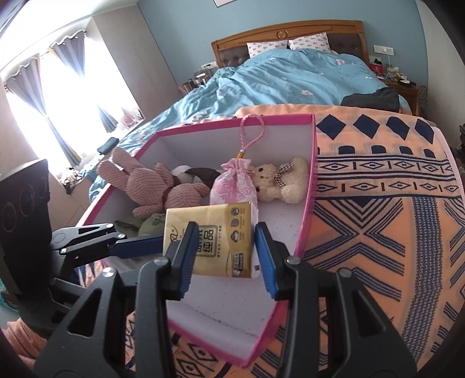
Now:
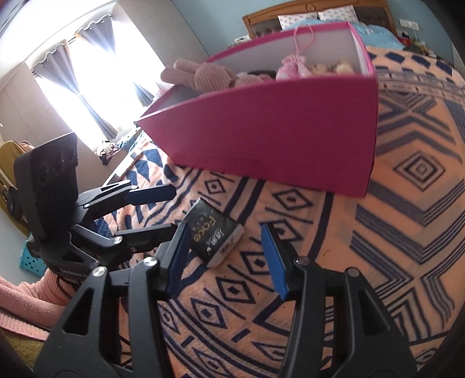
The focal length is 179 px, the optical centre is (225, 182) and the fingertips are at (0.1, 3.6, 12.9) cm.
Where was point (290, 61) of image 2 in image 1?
[230, 170]
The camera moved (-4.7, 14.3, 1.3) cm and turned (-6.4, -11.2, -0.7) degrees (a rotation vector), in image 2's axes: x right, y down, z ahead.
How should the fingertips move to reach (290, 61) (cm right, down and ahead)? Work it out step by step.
Same point in image 1: (230, 170)
Lens distortion: too large to triangulate
Depth ≈ 21.6 cm
Right of the camera ≈ 10.0 cm
Down from the camera ≈ -18.6 cm
Offset = (right, down, depth) − fingertips = (10.0, -18.6, 21.6) − (0.1, 3.6, 12.9) = (9.9, -22.2, 8.7) cm
Would the fingertips close on that exact spot? no
